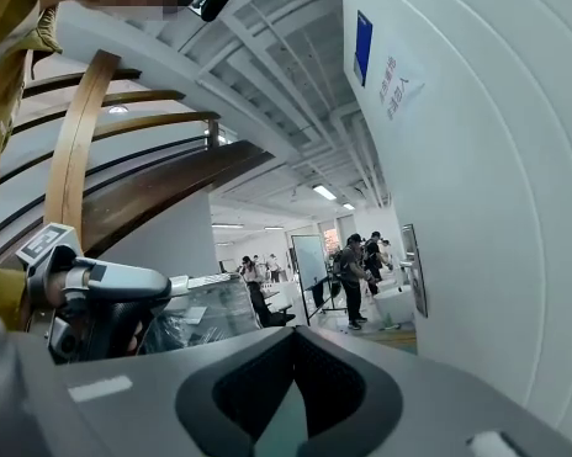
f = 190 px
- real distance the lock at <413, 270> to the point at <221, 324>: 110 cm.
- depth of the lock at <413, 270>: 58 cm.
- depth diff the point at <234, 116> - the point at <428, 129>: 116 cm.
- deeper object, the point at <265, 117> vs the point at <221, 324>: The point at <265, 117>.
